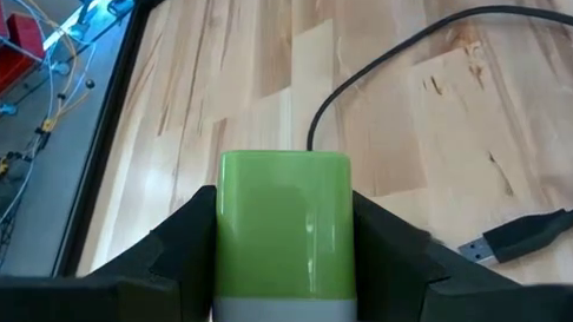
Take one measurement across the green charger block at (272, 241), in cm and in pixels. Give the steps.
True size: about 2.9 cm
Edge pixels: (217, 241), (353, 241)
Size in pixels = 353 - 217 = 136 px
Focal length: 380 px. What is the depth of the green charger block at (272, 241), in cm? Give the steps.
Depth = focal length * true size / size in pixels = 380 * 2.9 / 136 = 8.1 cm
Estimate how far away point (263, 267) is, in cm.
8.0
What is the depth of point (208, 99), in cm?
40.7
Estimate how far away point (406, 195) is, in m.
0.22
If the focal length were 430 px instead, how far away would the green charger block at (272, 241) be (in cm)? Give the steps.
Depth = focal length * true size / size in pixels = 430 * 2.9 / 136 = 9.2 cm
